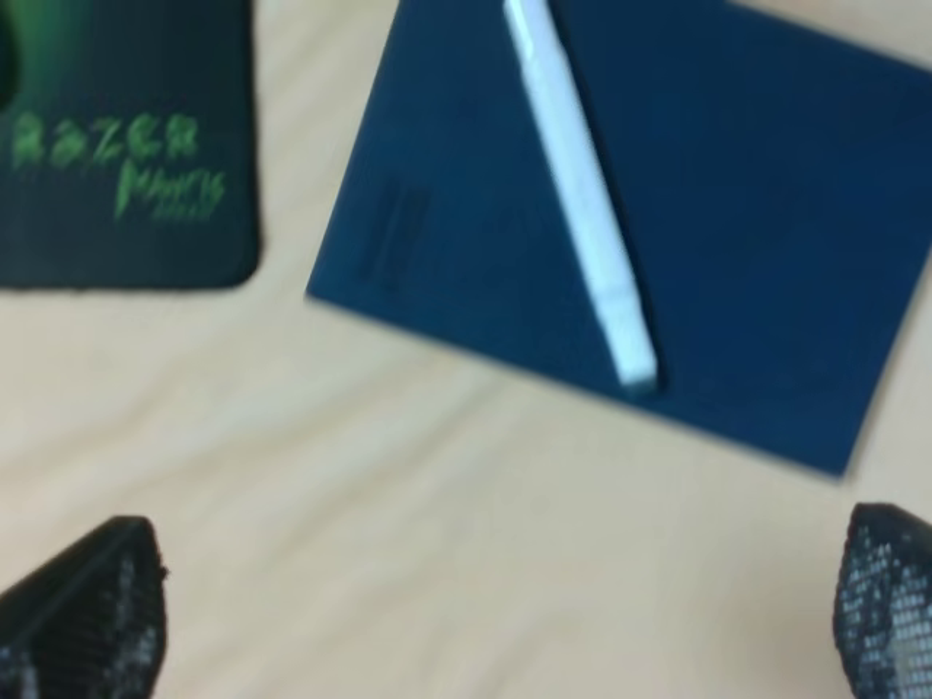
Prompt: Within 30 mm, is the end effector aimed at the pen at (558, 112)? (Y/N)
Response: N

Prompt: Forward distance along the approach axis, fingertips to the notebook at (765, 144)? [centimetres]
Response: The notebook at (765, 144) is 23.4 cm ahead.

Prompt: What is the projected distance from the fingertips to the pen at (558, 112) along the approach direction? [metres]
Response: The pen at (558, 112): 0.236 m.

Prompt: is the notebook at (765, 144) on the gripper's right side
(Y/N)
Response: Y

